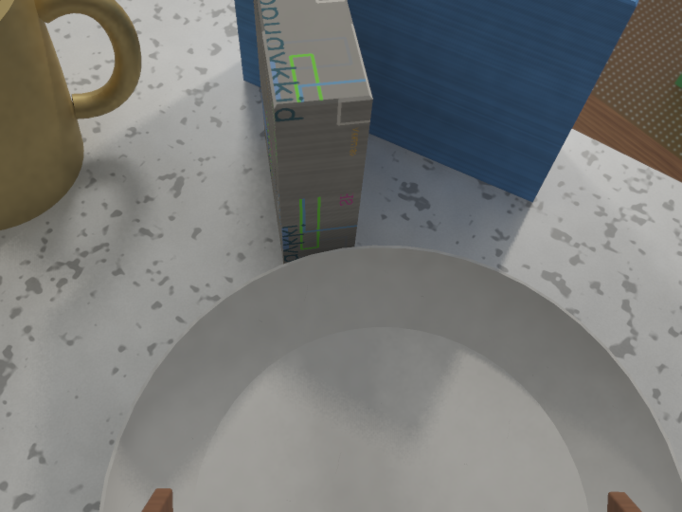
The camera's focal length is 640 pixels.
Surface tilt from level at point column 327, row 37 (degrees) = 0 degrees
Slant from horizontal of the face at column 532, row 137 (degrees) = 90 degrees
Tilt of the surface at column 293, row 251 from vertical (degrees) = 0 degrees
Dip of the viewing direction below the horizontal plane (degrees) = 60 degrees
